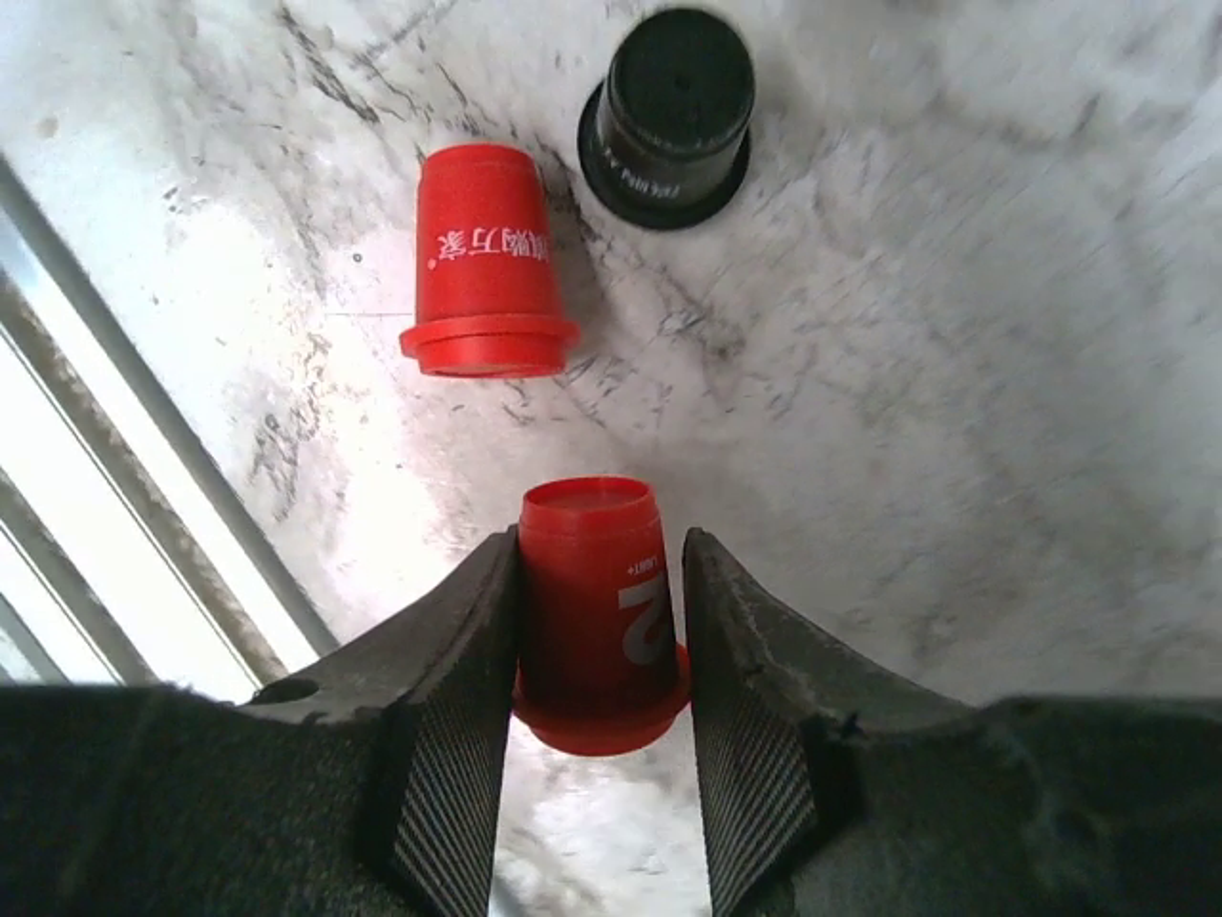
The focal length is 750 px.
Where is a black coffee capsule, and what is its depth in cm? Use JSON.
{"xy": [663, 142], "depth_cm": 12.5}
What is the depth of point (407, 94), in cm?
16.4
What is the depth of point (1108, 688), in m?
0.19
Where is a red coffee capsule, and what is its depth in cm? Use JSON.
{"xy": [604, 679], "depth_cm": 12.6}
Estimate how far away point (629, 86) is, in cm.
12.5
